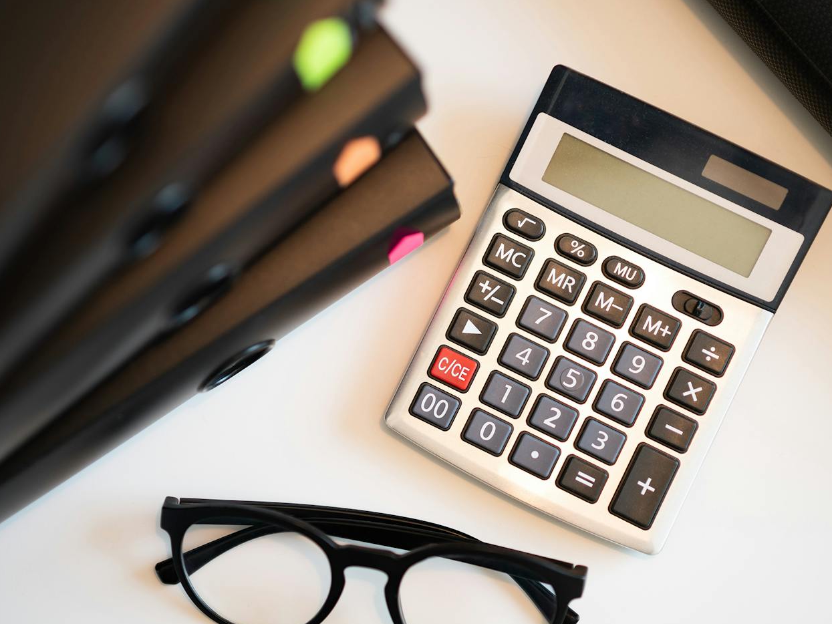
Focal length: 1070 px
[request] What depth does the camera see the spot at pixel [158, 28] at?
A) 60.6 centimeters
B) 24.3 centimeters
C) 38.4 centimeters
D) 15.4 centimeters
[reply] B
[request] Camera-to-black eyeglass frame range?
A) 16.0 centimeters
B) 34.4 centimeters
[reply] B
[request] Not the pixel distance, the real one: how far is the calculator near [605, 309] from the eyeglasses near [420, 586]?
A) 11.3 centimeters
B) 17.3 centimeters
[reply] A
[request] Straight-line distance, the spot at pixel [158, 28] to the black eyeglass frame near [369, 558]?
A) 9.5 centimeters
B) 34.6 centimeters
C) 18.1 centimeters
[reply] C
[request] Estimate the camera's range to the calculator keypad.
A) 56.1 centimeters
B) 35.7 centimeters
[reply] B
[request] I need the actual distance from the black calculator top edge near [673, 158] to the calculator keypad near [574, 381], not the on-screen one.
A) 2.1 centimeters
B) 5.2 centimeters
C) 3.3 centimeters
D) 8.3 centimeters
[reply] D
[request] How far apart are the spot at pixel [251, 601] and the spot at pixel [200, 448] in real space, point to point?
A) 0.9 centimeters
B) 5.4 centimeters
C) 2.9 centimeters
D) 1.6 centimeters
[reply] B
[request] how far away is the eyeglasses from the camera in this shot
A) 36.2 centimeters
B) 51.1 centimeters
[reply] A
